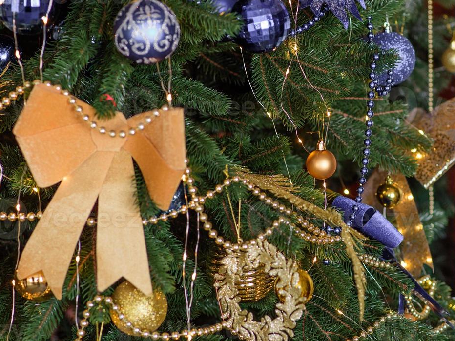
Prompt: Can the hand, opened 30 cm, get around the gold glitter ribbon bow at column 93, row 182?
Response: Yes.

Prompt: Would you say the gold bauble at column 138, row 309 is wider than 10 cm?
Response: No.

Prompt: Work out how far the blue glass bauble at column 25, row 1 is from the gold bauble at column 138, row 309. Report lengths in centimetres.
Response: Approximately 41.2 cm.

